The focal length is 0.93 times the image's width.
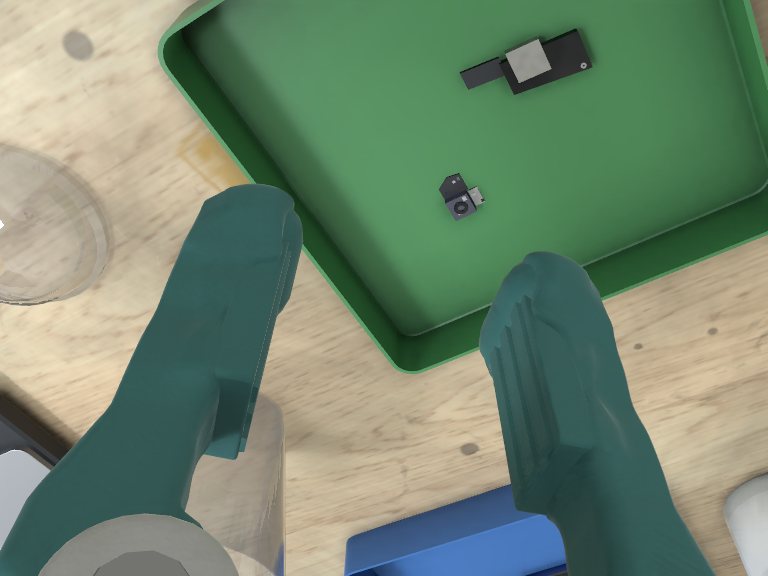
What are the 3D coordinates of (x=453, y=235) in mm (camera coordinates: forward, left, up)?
(351, -34, 26)

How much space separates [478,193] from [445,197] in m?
0.016

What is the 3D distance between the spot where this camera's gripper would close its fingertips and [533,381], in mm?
32

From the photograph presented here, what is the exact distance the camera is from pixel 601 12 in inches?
11.24

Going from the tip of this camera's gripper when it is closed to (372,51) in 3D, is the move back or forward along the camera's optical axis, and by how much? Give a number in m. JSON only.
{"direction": "forward", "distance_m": 0.174}

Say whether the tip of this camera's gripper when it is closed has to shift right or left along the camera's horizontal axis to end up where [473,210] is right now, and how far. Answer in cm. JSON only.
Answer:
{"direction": "right", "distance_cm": 4.0}

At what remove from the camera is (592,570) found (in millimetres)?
85

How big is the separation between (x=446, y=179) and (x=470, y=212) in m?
0.020

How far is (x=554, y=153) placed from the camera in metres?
0.323

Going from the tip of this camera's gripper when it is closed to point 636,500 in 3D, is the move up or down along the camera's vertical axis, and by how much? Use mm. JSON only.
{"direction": "down", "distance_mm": 28}

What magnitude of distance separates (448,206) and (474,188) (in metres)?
0.015

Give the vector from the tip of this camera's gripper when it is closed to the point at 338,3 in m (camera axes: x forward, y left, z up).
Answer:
(0.163, 0.020, 0.112)

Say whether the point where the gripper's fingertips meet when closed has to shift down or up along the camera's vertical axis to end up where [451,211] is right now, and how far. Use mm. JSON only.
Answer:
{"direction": "up", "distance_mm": 34}

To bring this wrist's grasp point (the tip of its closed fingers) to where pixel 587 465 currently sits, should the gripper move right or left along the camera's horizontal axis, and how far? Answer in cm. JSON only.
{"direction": "right", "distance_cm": 2.4}

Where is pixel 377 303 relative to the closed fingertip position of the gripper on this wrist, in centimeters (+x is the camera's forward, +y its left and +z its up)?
(25.4, 0.5, -1.0)

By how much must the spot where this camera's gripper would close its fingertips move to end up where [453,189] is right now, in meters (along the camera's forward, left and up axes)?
(0.211, -0.030, 0.044)

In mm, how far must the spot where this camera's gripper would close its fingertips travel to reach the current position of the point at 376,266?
240

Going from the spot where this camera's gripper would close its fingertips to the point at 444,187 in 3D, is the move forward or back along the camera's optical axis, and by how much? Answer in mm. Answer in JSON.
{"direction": "forward", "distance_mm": 211}

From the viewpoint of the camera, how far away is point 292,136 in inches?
12.64

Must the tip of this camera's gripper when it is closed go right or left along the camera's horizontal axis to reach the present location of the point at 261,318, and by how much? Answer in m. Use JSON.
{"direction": "left", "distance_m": 0.018}
